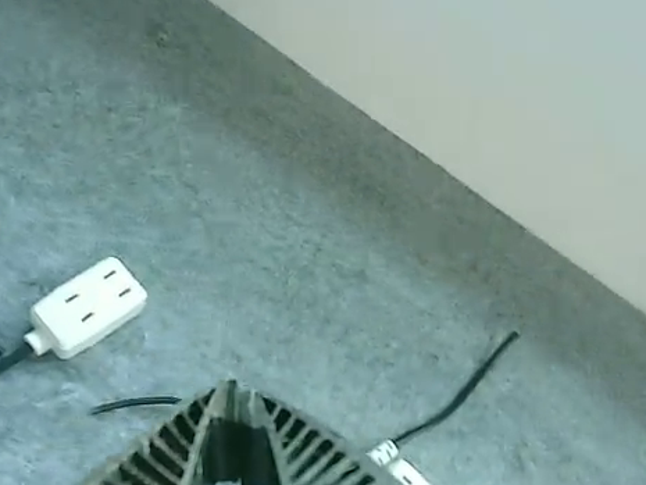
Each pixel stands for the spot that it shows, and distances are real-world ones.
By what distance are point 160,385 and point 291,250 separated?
123 mm

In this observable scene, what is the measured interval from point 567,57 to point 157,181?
26.5 centimetres

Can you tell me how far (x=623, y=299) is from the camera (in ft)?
1.693

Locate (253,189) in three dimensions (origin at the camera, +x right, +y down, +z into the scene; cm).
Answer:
(-4.5, -3.4, 40.5)

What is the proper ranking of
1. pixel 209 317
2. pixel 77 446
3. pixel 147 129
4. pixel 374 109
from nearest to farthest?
pixel 77 446
pixel 209 317
pixel 147 129
pixel 374 109

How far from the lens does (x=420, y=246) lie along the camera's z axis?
44.6 centimetres

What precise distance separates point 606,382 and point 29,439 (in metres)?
0.384

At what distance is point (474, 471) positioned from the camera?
36.9 cm

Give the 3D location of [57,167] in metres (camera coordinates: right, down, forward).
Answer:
(-0.149, -0.042, 0.351)

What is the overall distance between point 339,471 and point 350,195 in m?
0.353

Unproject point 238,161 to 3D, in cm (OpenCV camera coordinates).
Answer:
(-5.6, -5.3, 41.2)

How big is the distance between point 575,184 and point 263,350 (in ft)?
0.865

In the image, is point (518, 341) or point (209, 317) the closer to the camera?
point (209, 317)

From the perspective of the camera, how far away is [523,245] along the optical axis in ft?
1.626

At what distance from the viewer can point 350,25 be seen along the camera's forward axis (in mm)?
453

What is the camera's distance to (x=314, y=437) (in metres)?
0.105

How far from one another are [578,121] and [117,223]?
304 mm

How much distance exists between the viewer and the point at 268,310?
1.193ft

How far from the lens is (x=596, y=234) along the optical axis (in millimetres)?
482

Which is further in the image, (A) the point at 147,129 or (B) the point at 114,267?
(A) the point at 147,129

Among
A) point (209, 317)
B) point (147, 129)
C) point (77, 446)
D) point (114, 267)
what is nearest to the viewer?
point (77, 446)

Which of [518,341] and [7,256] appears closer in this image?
[7,256]

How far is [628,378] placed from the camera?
471mm
